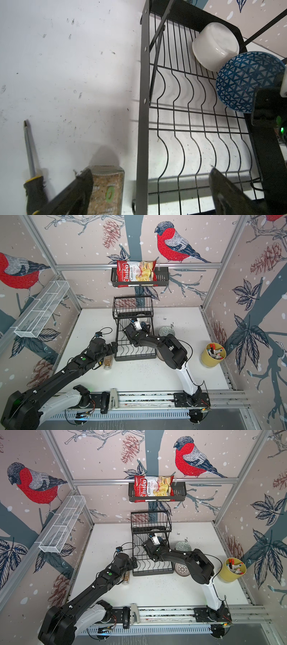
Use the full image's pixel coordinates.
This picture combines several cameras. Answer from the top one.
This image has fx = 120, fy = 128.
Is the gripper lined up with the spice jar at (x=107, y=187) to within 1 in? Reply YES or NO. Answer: NO.
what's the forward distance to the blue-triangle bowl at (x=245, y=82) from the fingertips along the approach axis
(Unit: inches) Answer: Estimated 6.8 in.
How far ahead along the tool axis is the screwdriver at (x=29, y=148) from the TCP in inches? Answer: Close to 2.4 in.
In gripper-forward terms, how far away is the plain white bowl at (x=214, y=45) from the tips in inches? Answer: About 9.1 in along the axis.
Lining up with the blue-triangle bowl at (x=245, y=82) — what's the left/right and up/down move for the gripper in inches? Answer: Roughly 7.6 in to the right and 0.7 in up.
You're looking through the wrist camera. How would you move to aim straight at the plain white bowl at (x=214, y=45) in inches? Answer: The move is 5.7 in to the right and 3.0 in up.
